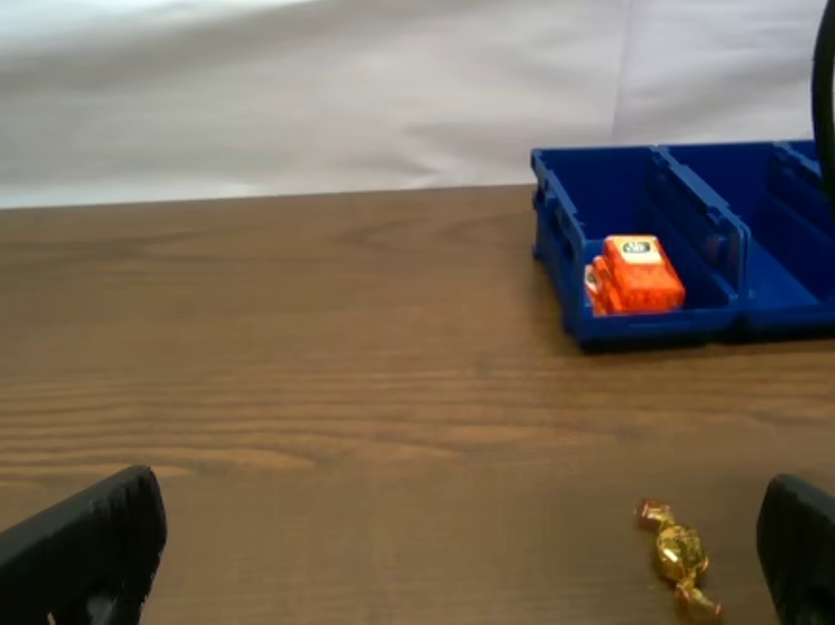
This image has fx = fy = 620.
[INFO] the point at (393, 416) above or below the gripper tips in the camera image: above
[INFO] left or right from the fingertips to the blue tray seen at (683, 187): right
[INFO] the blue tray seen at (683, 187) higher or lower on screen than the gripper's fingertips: higher
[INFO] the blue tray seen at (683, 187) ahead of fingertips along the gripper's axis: 338 mm
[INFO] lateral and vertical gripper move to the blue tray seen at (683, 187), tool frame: right: 136 mm, down: 53 mm
